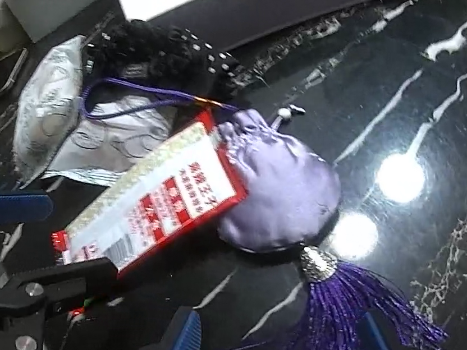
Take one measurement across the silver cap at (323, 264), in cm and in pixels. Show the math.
Actual size ≈ 1.8 cm
Opposite edges: (300, 264), (337, 264)
Size in pixels = 337 - 300 = 37 px
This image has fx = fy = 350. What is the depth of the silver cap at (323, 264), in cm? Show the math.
Distance from the camera = focal length · actual size / size in pixels = 350 · 1.8 / 37 = 17.0 cm
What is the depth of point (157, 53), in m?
0.171
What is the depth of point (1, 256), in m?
0.198
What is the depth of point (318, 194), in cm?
15.2
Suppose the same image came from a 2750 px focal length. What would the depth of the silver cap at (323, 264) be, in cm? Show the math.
Distance from the camera = focal length · actual size / size in pixels = 2750 · 1.8 / 37 = 133.8 cm
